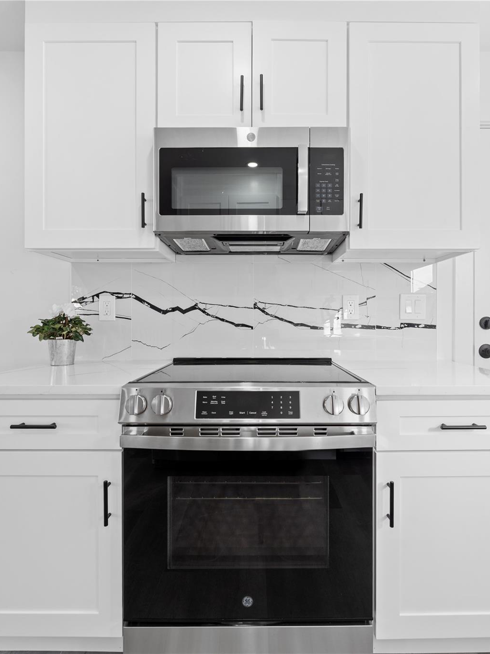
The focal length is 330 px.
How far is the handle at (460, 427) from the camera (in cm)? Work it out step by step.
Opposite edges: (439, 426), (486, 426)
Physical size: about 14.3 cm
Size in the image = 486 - 439 = 47 px
Distance = focal length * physical size / size in the image = 330 * 14.3 / 47 = 100.4 cm
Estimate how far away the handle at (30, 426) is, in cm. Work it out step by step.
Opposite edges: (9, 425), (57, 425)
Physical size: about 14.4 cm
Size in the image = 57 - 9 = 48 px
Distance = focal length * physical size / size in the image = 330 * 14.4 / 48 = 99.0 cm
